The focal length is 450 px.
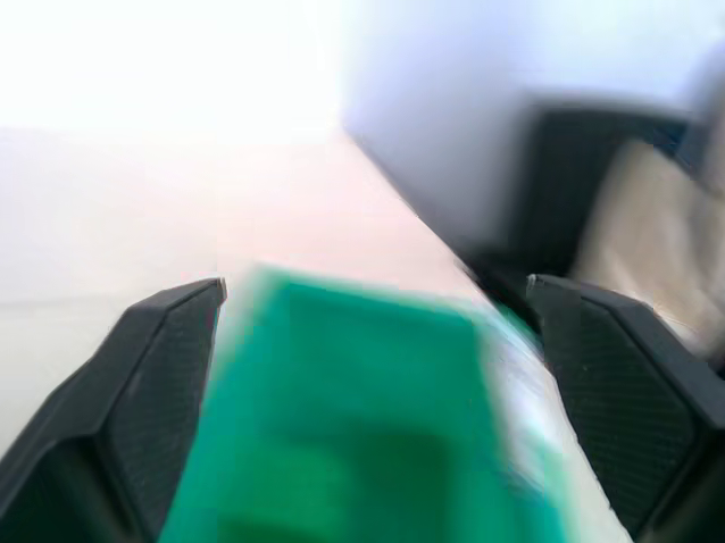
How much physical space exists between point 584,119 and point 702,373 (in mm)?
837

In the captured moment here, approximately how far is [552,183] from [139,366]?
2.797ft

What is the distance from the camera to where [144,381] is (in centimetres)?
6.5

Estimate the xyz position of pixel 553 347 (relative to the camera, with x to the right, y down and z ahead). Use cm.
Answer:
(4.0, 1.6, 9.4)

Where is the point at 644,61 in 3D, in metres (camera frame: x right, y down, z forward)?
(0.527, -0.392, 0.835)

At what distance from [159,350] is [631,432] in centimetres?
7.4

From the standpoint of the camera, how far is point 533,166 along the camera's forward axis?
82.8 cm

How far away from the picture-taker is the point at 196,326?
3.35 inches

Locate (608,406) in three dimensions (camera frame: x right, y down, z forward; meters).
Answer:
(0.040, 0.022, 0.074)

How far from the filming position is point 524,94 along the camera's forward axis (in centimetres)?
81.2

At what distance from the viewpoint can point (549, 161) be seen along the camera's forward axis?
0.807m

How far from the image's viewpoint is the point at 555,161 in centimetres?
80.3

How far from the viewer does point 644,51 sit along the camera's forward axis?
826 mm

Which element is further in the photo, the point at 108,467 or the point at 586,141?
the point at 586,141

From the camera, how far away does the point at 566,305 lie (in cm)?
8.8

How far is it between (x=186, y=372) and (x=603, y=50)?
962 mm

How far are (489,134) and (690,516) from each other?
0.839 m

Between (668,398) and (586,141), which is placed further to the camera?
(586,141)

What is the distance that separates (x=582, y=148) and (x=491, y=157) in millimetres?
155

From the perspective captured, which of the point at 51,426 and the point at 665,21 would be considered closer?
the point at 51,426

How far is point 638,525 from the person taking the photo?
68mm
